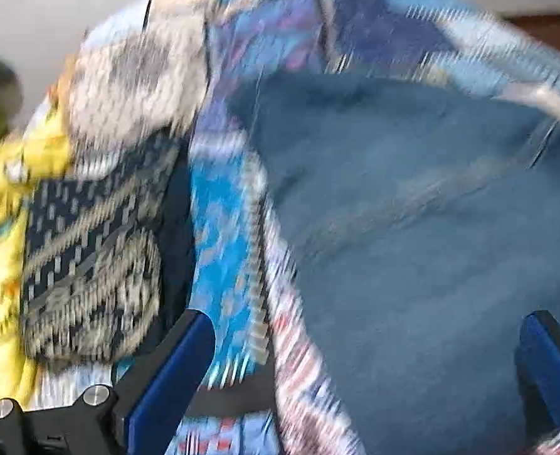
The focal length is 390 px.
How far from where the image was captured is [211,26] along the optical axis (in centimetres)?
57.1

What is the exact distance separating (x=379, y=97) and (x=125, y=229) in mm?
279

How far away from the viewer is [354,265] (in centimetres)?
19.0

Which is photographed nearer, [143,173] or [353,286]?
[353,286]

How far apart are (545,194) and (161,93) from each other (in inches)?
20.64

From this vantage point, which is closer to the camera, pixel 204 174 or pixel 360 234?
pixel 360 234

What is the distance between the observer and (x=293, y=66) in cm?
47.3

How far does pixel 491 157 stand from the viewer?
209 mm

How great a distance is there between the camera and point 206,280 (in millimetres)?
310

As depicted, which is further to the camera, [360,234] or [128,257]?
[128,257]

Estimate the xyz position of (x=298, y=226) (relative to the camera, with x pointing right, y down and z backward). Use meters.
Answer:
(0.011, -0.001, -0.228)

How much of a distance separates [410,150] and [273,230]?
4.94 inches

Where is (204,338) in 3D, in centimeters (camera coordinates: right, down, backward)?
(-2.3, 3.1, -10.6)

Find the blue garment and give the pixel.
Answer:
(429,229)

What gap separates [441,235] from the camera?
0.601ft

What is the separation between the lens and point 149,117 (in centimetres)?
53.3

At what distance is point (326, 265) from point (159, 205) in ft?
0.77

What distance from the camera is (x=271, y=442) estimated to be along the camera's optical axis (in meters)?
0.21
